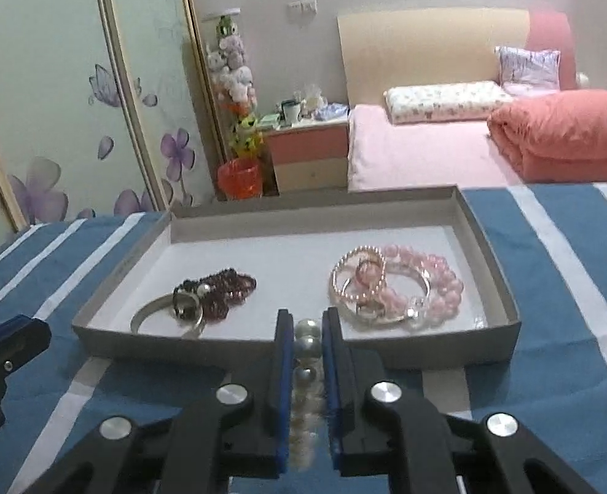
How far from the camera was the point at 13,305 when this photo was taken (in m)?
0.366

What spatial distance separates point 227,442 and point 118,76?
174.7 centimetres

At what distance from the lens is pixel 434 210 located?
0.374m

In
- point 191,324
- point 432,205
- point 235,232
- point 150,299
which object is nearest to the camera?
point 191,324

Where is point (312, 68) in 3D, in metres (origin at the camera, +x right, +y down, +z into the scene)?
(0.053, -1.081, 2.120)

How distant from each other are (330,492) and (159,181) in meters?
1.740

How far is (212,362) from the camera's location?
247 mm

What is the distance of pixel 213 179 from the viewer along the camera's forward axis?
7.741 ft

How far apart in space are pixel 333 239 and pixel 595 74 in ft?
8.617

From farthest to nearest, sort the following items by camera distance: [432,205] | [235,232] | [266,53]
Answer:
[266,53], [235,232], [432,205]

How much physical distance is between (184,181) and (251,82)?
0.727 metres

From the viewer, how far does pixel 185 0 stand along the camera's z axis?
74.83 inches

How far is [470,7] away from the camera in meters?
1.755

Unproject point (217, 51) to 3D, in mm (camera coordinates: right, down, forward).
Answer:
(-502, -1123, 1944)

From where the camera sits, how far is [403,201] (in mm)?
383

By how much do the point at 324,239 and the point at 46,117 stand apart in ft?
3.922

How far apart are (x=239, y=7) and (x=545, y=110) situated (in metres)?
1.838

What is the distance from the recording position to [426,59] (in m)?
1.917

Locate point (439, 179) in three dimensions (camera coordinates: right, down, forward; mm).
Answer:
(449, -218, 1178)

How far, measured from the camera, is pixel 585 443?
0.477 feet

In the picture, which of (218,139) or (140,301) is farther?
(218,139)

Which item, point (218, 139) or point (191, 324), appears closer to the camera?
point (191, 324)

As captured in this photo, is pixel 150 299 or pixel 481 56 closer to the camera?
pixel 150 299
